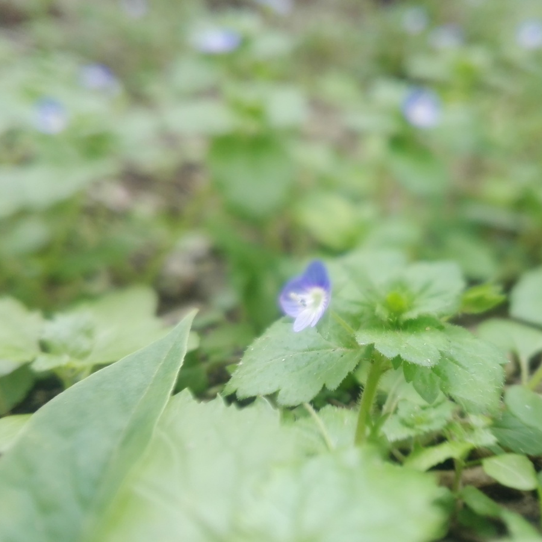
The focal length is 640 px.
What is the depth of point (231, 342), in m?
0.119
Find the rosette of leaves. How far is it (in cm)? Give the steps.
Location: (381, 333)
Opposite edges: (246, 351), (495, 347)
Apparent size = sqrt((495 - 246)^2 + (351 - 347)^2) = 249 px
Physical size: about 3.3 cm
Distance = focal length * physical size / apparent size = 640 * 3.3 / 249 = 8.5 cm
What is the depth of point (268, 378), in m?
0.085
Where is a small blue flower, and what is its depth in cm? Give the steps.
Location: (307, 296)
Opposite edges: (293, 330), (320, 261)
Apparent size = sqrt((320 - 293)^2 + (330 - 261)^2) = 74 px
Physical size: about 1.1 cm
Distance = focal length * physical size / apparent size = 640 * 1.1 / 74 = 9.5 cm
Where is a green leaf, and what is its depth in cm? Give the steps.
Location: (292, 365)
Opposite edges: (232, 374), (362, 352)
Apparent size = sqrt((362 - 232)^2 + (374 - 352)^2) = 132 px
Physical size: about 1.8 cm
Distance = focal length * physical size / apparent size = 640 * 1.8 / 132 = 8.7 cm
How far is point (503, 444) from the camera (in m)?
0.090
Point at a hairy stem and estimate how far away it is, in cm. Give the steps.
Location: (368, 397)
Opposite edges: (357, 444), (378, 355)
Apparent size = sqrt((378 - 357)^2 + (444 - 355)^2) = 91 px
Physical size: about 1.2 cm
Distance = focal length * physical size / apparent size = 640 * 1.2 / 91 = 8.4 cm
